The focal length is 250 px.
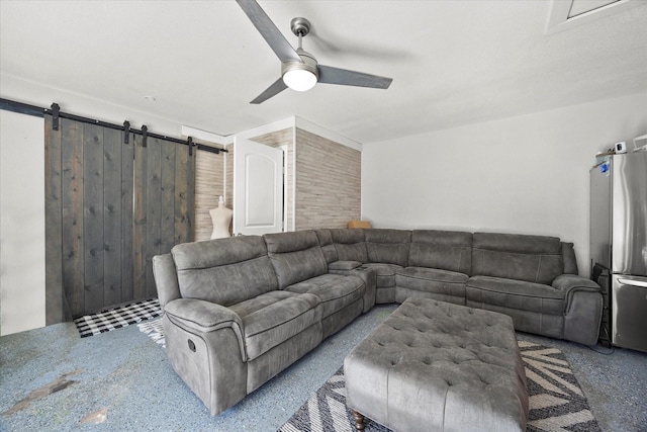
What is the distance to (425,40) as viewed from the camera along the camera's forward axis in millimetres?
1889

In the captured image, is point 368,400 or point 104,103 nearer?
point 368,400

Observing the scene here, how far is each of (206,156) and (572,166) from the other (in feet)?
16.4

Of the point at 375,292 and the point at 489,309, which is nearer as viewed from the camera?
the point at 489,309

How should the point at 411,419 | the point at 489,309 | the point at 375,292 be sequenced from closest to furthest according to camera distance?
the point at 411,419 → the point at 489,309 → the point at 375,292

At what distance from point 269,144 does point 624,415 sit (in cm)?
413

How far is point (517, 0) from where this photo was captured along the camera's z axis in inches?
59.7

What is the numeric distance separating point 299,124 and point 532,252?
3.32 meters

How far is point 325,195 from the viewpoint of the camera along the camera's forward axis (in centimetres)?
404

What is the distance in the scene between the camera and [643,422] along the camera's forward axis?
4.69ft

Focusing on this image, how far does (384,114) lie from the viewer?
338cm

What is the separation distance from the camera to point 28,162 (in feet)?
8.35

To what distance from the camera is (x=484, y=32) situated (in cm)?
180

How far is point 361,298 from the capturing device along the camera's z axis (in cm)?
278

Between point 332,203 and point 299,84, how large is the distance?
8.61 feet

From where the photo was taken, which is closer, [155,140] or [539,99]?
[539,99]

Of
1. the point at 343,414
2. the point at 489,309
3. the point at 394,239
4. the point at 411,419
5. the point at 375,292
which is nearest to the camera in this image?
the point at 411,419

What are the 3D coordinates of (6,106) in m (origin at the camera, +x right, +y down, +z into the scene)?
(-3.01, -1.04, 2.41)

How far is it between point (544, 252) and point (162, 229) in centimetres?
481

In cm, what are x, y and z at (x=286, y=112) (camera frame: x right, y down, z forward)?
(-49, -136, 334)

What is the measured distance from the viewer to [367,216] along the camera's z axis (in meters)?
4.76

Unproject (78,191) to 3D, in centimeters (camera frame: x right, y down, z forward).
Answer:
(-272, -27, 281)

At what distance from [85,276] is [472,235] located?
4.77m
